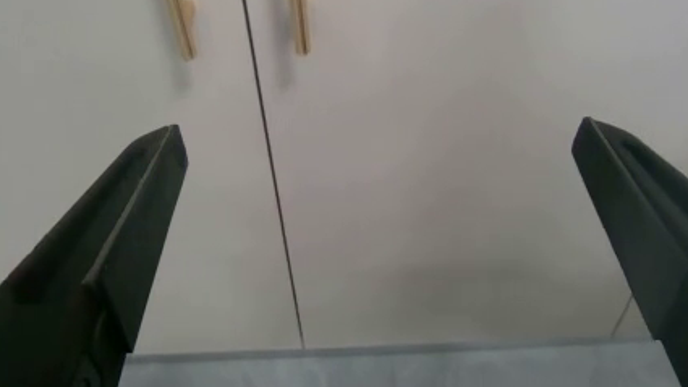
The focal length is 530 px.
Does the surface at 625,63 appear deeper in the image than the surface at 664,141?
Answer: Nope
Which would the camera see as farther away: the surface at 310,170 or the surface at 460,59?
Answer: The surface at 310,170
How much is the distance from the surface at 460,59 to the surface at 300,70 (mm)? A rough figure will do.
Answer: Roughly 118 millimetres
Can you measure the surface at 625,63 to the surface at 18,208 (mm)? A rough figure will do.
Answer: Roughly 541 millimetres
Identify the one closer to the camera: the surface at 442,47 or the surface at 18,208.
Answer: The surface at 442,47
